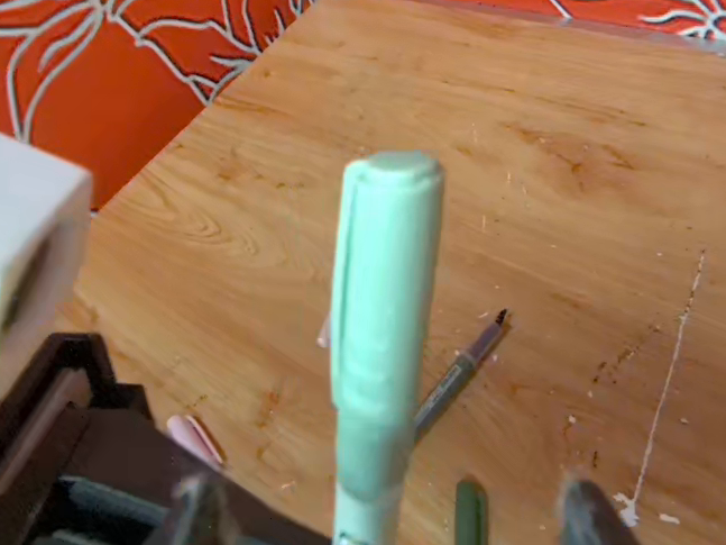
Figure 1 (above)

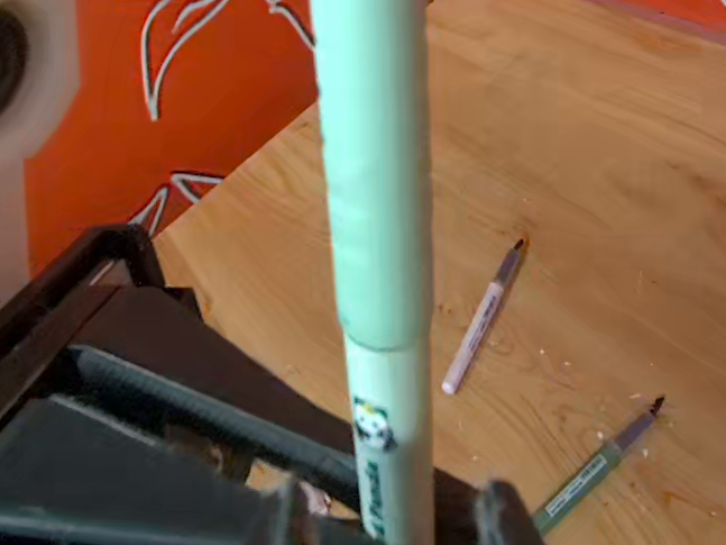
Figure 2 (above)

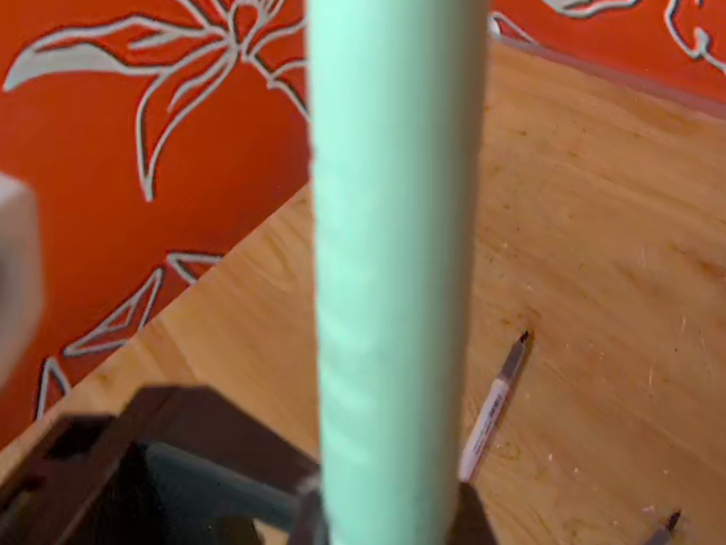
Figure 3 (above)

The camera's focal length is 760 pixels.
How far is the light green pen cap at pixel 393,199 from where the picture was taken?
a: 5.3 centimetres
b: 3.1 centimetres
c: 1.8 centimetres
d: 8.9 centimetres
a
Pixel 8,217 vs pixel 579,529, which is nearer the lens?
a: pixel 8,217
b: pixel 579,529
a
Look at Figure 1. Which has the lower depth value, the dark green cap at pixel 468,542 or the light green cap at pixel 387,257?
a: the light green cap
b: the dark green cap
a
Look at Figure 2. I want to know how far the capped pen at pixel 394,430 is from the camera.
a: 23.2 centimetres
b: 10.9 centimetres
b
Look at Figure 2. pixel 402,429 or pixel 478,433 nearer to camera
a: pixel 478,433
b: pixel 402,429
b
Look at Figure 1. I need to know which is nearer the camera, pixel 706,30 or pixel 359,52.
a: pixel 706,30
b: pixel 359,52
a
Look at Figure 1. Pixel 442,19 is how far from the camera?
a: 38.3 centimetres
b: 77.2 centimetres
b
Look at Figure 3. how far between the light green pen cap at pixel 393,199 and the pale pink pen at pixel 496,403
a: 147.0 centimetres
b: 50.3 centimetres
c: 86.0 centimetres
b
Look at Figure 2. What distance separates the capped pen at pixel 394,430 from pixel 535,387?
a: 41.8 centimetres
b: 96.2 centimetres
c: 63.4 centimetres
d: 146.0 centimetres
a
